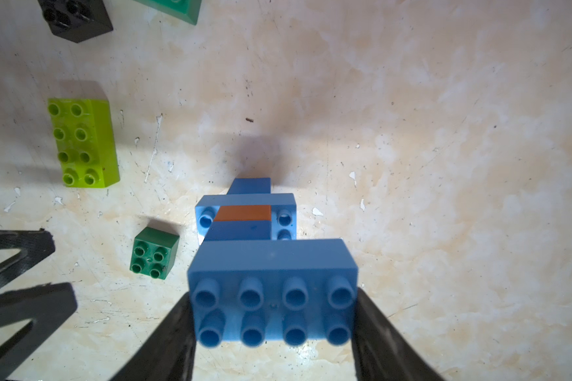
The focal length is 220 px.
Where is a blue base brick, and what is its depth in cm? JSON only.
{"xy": [272, 290], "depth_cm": 8.2}
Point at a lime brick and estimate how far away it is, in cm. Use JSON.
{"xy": [79, 118], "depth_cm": 16.2}
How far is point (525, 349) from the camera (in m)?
0.238
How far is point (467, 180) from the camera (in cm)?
19.3
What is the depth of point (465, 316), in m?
0.228
